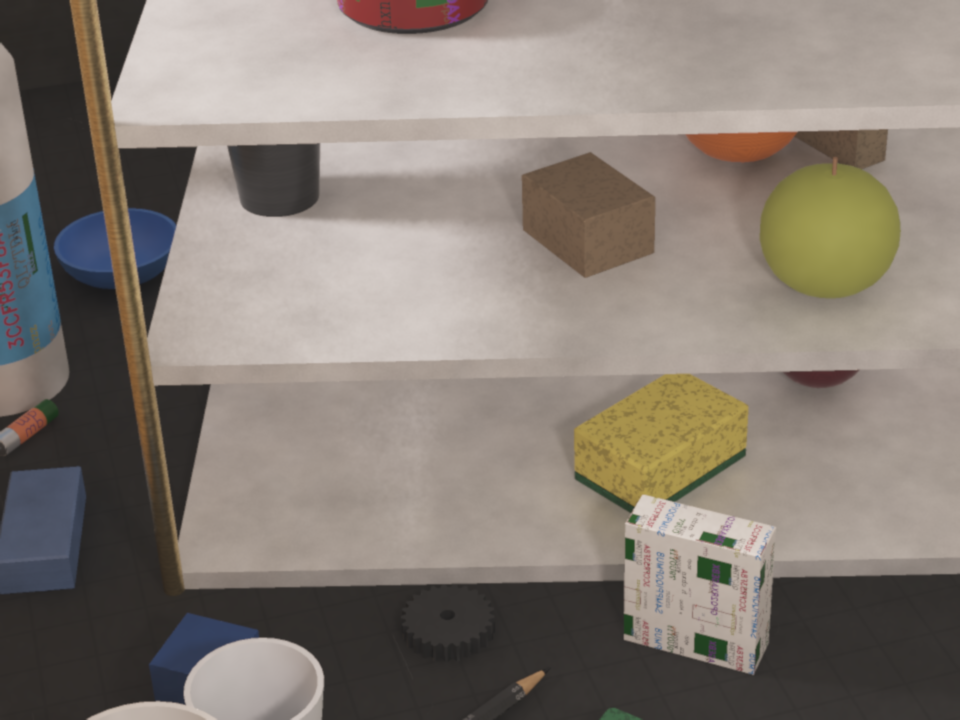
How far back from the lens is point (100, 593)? About 46.2 in.
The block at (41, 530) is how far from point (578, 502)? About 12.7 in.
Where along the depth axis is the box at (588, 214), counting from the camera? About 44.4 in.
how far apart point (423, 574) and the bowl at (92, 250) About 18.1 in.
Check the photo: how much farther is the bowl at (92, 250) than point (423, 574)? About 12.5 in.
